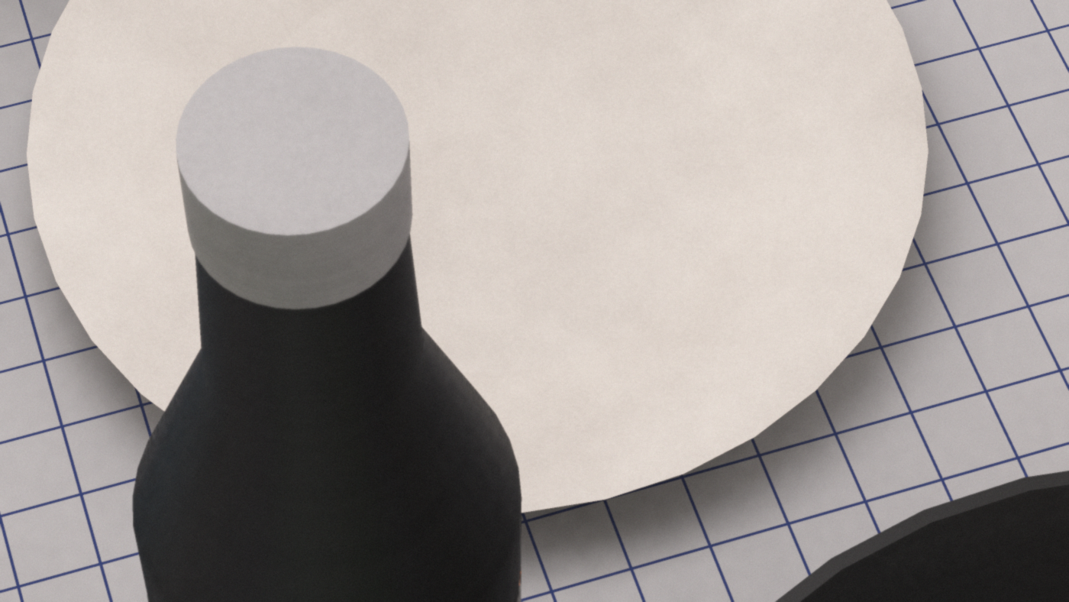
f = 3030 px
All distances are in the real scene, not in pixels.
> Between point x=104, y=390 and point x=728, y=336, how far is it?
132 millimeters
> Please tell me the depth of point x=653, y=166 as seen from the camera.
667 millimeters
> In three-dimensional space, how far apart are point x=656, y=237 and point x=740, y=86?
44 millimeters
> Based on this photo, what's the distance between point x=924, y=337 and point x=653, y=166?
71 millimeters
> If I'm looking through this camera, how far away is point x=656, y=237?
656 millimeters
